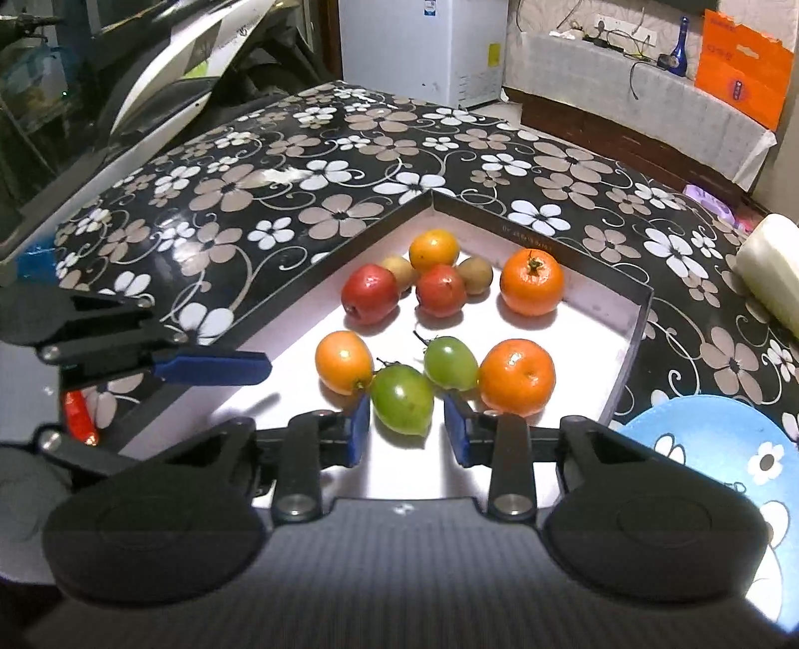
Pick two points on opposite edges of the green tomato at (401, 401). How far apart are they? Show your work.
Physical span ≈ 3.0 cm
Edges: (401, 364), (401, 433)
Apparent span = 433 − 364 = 69 px
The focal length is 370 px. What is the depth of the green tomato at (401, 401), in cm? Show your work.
Distance from the camera = focal length × physical span / apparent span = 370 × 3.0 / 69 = 16.1 cm
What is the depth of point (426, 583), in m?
0.040
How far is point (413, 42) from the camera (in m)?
1.526
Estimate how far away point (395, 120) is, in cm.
48.6
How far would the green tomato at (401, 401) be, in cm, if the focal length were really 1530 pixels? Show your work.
Distance from the camera = focal length × physical span / apparent span = 1530 × 3.0 / 69 = 66.5 cm
